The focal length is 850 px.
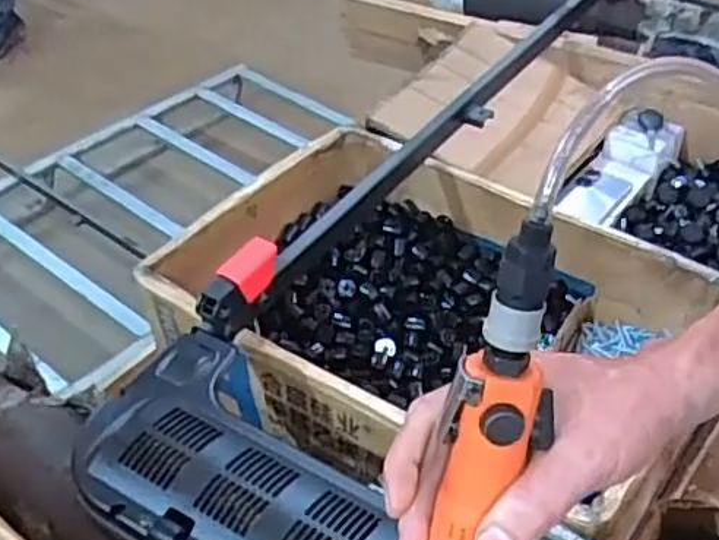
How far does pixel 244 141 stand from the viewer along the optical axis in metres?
2.628

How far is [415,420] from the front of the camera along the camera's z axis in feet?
1.316

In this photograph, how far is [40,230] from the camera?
2.458 metres

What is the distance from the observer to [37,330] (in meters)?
2.089

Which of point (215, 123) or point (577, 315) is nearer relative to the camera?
point (577, 315)

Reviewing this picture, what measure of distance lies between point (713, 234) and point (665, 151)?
18.2cm

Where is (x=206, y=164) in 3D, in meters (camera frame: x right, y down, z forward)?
(-0.426, -0.294, 2.492)

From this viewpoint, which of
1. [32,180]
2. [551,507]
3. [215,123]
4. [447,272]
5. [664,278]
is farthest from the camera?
[215,123]

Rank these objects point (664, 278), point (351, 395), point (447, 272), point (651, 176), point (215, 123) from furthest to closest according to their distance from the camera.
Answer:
point (215, 123), point (651, 176), point (447, 272), point (664, 278), point (351, 395)

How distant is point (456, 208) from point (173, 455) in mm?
507

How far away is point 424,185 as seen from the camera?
103.0 centimetres

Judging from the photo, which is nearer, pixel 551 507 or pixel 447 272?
pixel 551 507

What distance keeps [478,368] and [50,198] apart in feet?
7.122

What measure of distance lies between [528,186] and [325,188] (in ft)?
0.860

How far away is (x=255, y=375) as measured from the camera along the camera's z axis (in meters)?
0.807

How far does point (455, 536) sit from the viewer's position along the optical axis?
1.311 ft

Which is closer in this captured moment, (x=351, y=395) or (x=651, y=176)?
(x=351, y=395)

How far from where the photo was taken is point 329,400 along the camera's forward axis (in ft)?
2.445

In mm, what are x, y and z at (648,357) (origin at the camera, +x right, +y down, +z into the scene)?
(148, 45, 419)

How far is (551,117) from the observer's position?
43.93 inches

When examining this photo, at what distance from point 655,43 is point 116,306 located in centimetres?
125.9

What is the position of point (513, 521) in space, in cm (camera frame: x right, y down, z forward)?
(7.1, 11.6, 37.8)

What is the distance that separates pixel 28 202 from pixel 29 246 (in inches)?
11.62
